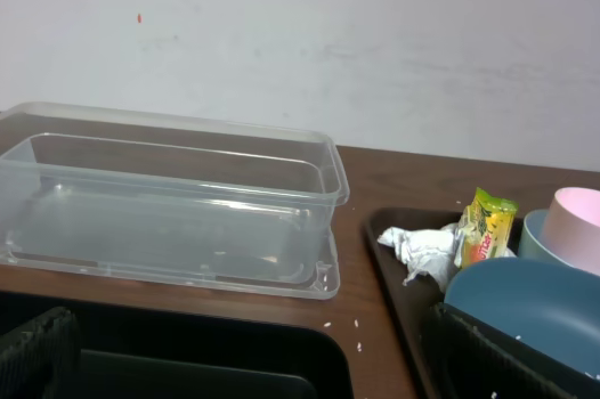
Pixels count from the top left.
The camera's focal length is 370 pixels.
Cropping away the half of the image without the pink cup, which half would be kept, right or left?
right

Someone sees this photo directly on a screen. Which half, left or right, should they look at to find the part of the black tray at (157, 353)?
left

